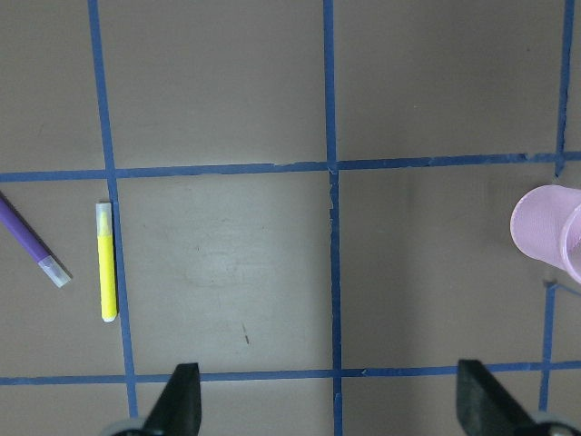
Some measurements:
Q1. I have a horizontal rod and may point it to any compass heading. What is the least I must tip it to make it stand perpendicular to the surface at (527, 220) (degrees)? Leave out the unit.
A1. 2

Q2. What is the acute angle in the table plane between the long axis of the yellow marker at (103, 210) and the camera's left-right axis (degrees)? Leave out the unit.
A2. 90

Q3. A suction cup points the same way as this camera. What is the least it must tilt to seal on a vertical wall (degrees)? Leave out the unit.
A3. 81

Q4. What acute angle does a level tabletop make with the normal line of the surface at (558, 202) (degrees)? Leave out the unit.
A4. 2

